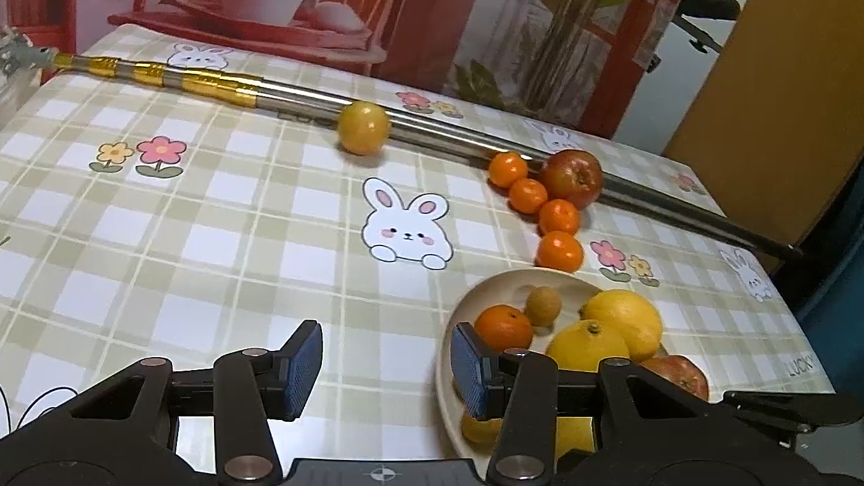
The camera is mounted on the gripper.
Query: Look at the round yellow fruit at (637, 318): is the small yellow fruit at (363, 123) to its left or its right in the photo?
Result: left
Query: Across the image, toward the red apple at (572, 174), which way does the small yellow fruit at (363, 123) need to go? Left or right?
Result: right
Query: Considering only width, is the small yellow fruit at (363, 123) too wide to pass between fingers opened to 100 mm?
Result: no
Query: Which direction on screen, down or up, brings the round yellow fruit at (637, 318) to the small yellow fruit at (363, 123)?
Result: up
